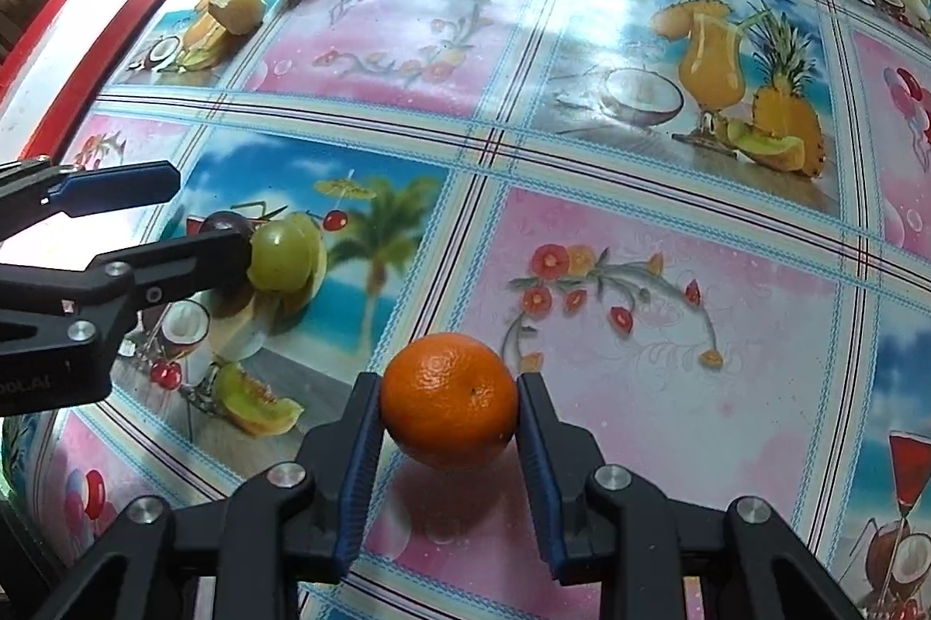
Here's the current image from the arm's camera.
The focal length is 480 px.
If the robot exchanged the positions of the tangerine located at (449,400) and the green grape located at (281,266), would the green grape located at (281,266) appear on the right or left of the tangerine located at (449,400)?
[A] left
[B] right
[B] right

To shift a digital zoom from framing the green grape located at (281,266) to framing the tangerine located at (449,400), which horizontal direction must the view pan in the image, left or right?
[A] right
[B] left
[A] right

